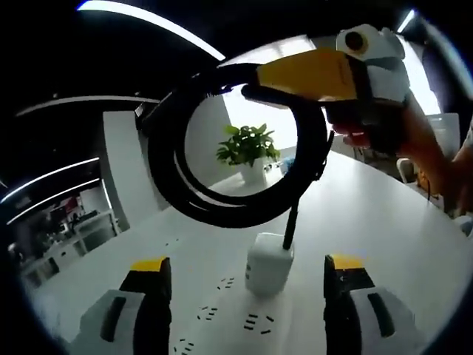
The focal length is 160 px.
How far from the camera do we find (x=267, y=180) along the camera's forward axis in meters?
0.82

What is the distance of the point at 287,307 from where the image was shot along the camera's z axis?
0.385ft

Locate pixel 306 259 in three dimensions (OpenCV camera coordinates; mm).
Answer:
(86, 99, 182)

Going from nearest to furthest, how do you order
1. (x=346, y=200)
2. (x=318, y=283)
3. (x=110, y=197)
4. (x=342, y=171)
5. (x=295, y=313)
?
1. (x=295, y=313)
2. (x=318, y=283)
3. (x=346, y=200)
4. (x=342, y=171)
5. (x=110, y=197)

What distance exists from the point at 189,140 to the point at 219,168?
0.74m

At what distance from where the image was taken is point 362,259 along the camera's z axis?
0.13 metres

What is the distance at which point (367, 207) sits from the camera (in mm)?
233

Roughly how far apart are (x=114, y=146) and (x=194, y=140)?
1.35m

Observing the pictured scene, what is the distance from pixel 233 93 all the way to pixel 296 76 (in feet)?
8.19

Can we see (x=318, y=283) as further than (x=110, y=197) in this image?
No

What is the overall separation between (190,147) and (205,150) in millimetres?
322

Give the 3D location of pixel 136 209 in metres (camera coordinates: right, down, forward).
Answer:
(-1.585, 0.355, 1.898)

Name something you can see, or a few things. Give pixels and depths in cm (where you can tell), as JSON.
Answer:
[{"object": "green plant", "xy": [247, 148], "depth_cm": 81.1}, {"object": "white charger", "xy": [269, 274]}, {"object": "white desk", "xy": [385, 228]}, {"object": "white power strip", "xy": [229, 322]}]

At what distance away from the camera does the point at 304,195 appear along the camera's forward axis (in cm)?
42.4

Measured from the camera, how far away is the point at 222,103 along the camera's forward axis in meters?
2.17

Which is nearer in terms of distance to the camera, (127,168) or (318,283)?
(318,283)

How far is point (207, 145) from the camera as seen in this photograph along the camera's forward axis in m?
2.40

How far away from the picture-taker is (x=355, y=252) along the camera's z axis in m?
0.15
